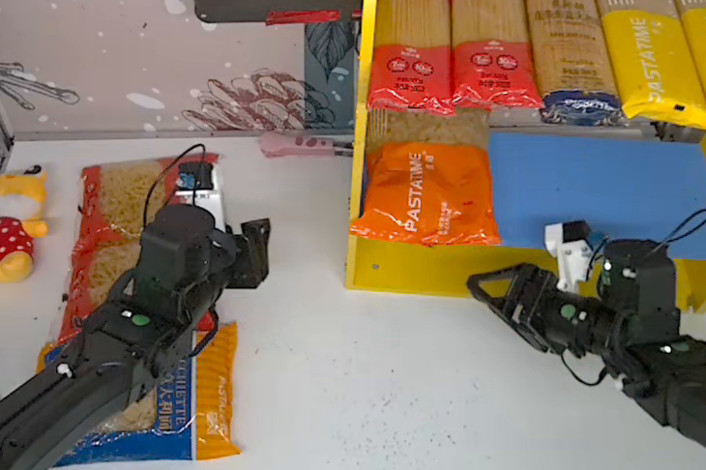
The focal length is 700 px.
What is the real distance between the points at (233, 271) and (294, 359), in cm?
26.0
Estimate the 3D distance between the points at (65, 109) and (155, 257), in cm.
69.9
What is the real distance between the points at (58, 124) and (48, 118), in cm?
2.1
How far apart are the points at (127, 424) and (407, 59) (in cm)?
55.5
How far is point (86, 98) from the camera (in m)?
1.225
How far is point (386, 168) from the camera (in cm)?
95.0
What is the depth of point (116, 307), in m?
0.654
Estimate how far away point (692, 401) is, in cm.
58.9
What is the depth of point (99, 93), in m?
1.221
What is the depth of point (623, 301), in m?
0.673
